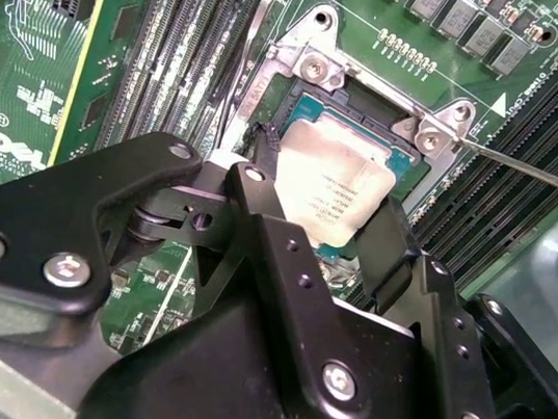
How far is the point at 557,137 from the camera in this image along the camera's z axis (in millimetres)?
138

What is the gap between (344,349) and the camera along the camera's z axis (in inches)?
2.71

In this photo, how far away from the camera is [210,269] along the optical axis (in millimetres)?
114

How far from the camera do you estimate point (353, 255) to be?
172 millimetres

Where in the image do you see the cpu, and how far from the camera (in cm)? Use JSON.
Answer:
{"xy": [340, 172], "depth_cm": 14.3}

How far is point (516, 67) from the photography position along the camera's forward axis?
13.0 cm

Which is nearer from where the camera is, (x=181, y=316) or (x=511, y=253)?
(x=511, y=253)

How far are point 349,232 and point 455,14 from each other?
0.080 meters

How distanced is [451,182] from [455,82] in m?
0.038

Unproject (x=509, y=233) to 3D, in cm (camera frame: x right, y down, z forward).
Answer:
(9.3, 1.0, 16.1)

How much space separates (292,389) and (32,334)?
0.039 m

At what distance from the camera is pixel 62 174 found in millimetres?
83

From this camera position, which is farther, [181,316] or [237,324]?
[181,316]

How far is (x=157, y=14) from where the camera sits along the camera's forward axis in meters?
0.127

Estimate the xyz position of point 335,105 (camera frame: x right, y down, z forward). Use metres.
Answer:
(0.019, -0.035, 0.138)

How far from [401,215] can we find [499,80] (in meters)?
0.055

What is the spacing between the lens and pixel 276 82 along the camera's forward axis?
0.137 m

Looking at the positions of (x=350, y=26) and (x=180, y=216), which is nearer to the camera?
(x=180, y=216)
